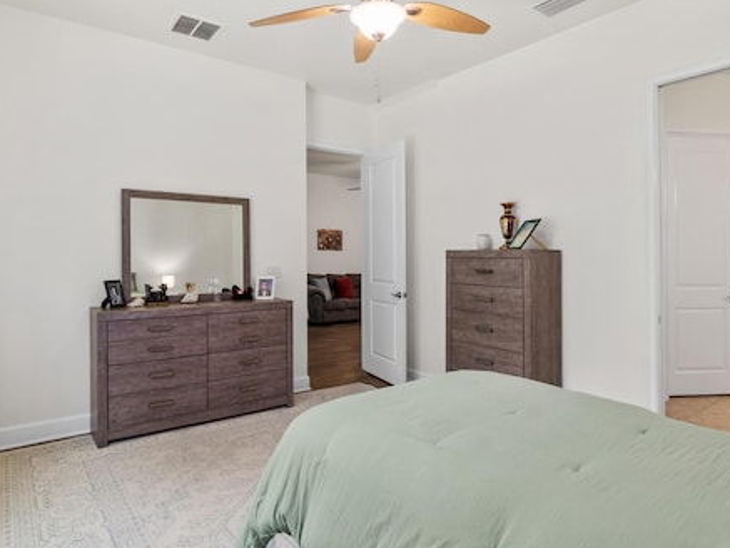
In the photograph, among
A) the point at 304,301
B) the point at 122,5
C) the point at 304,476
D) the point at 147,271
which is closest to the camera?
the point at 304,476

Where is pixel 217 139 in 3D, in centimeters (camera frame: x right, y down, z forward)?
(-121, -111, 383)

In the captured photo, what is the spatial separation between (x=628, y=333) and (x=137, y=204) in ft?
11.6

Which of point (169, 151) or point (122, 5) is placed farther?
point (169, 151)

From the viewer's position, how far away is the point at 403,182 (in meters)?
4.31

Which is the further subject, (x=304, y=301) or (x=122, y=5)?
(x=304, y=301)

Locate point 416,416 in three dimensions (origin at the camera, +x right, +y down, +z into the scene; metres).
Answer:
(0.17, 0.48, 1.57)

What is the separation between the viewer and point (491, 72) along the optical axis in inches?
150

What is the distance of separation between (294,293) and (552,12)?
296cm

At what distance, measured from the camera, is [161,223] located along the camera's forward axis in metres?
3.57

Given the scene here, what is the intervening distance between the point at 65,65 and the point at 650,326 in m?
4.24

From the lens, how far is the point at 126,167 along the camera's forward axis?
343 cm

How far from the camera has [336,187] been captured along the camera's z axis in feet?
29.6

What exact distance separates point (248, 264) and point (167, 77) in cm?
159

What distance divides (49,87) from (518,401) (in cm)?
352

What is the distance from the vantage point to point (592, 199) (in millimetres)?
3204

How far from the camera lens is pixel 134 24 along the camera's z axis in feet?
10.5

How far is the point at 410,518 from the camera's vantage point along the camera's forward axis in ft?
3.85

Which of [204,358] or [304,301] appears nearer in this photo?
[204,358]

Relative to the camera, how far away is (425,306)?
453cm

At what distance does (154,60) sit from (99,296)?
5.96 ft

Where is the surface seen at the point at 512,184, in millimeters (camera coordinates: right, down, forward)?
(1172, -716, 3705)

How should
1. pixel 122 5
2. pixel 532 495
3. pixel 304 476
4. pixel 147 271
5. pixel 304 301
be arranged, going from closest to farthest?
pixel 532 495 → pixel 304 476 → pixel 122 5 → pixel 147 271 → pixel 304 301
